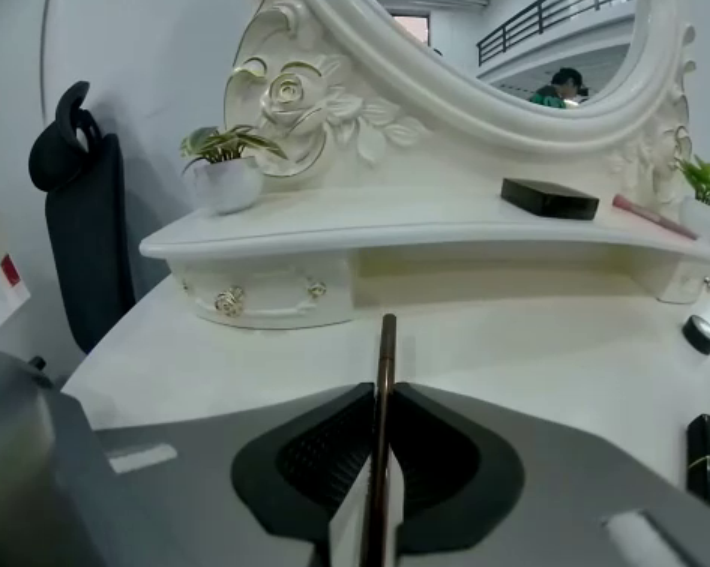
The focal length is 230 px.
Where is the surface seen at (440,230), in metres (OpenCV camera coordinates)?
(0.051, -0.032, 0.127)

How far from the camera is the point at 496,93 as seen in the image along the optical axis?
0.147m

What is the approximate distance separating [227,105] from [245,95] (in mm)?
22

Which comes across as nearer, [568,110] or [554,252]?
[568,110]

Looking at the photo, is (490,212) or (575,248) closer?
(490,212)

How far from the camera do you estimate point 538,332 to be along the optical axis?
6.04 inches

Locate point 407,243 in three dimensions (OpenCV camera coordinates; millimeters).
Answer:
(31, -24, 131)

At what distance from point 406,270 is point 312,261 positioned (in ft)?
0.423

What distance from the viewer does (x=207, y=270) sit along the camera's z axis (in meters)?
0.167

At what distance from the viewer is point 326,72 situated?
167mm

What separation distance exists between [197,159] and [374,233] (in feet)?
0.562

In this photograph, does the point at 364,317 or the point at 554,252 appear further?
the point at 554,252

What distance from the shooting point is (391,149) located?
206 mm

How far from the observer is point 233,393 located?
146mm

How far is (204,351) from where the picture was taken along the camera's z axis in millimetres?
181

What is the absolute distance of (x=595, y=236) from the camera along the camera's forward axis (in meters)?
0.114

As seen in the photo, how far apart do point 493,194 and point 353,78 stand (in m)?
0.179

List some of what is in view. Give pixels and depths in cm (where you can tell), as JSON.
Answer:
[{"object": "small round jar", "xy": [701, 333]}, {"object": "oval mirror", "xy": [482, 2]}, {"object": "flat black compact", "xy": [550, 198], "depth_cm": 12.0}, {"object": "small potted plant", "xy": [224, 152], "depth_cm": 15.7}, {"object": "raised shelf", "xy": [362, 239], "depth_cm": 13.1}, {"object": "thin dark cosmetic pencil", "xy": [386, 347]}]
